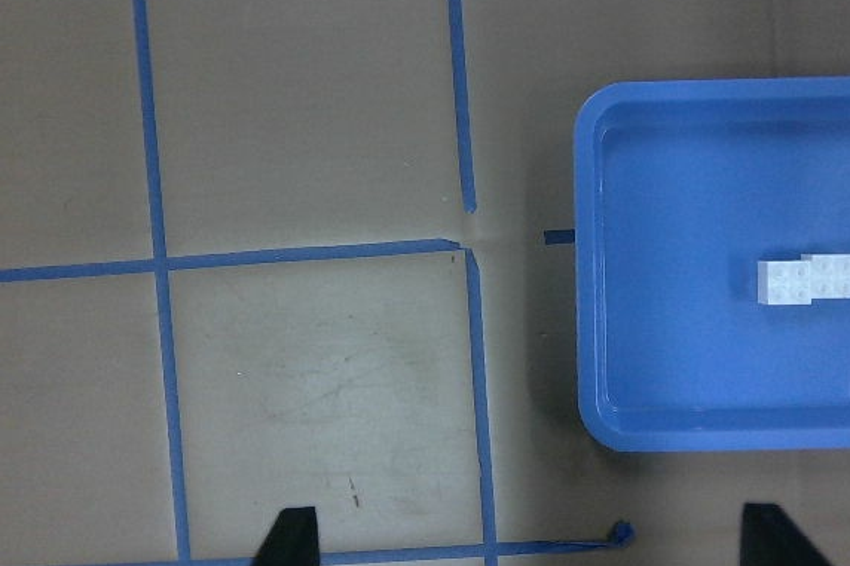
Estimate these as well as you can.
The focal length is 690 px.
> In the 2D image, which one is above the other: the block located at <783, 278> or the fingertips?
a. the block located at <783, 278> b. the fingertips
a.
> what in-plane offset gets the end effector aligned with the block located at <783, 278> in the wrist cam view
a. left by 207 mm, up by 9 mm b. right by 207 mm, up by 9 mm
b.
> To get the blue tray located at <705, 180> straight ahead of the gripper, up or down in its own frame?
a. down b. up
b.
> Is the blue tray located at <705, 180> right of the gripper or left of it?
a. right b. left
a.
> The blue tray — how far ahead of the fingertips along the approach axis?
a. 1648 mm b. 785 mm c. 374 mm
c.
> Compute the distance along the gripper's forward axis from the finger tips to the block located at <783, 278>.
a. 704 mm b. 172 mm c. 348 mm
c.
